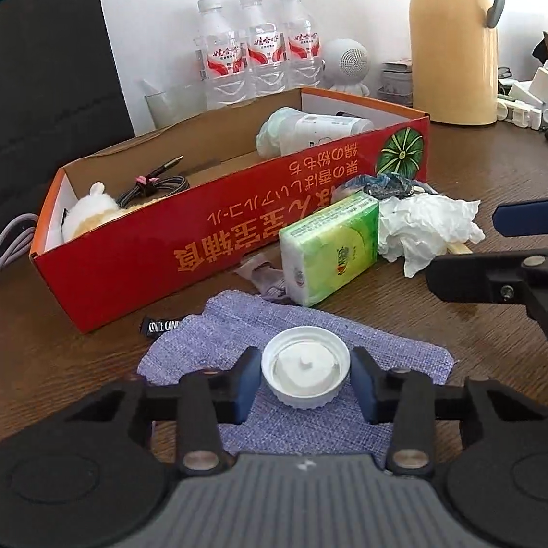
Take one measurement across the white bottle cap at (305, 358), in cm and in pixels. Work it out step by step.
Real size ~ 3.7 cm
Edges: (305, 325), (305, 409)
Apparent size = 409 - 325 = 84 px
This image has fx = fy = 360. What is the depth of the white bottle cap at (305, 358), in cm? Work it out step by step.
Distance = focal length * real size / apparent size = 360 * 3.7 / 84 = 15.9 cm
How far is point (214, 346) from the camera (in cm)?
18.4
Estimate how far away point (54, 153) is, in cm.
32.8
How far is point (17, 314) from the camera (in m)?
0.242
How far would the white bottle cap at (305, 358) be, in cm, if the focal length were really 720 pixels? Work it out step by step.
Distance = focal length * real size / apparent size = 720 * 3.7 / 84 = 31.7 cm
